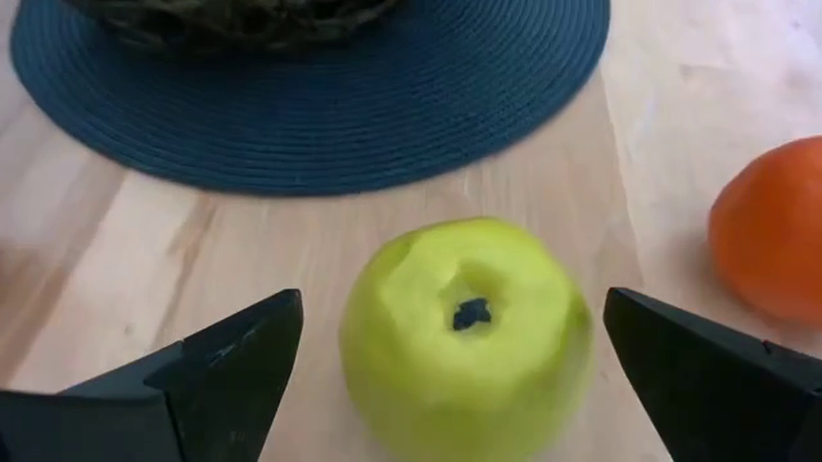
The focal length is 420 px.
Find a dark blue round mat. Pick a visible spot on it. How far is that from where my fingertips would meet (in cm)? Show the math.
Where the fingertips would meet: pixel (453, 304), depth ~ 10.9 cm
Dark blue round mat: pixel (321, 116), depth ~ 21.1 cm
Forward = object depth - fingertip depth = 21.1 - 10.9 = 10.2 cm
Right of the fingertips ~ -5.7 cm
Down from the fingertips ~ -7.8 cm
Total distance = sqrt(forward**2 + right**2 + down**2) = sqrt(10.2**2 + (-5.7)**2 + (-7.8)**2) = 14.0 cm
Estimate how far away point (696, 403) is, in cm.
7.6
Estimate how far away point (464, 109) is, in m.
0.217
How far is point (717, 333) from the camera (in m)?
0.076
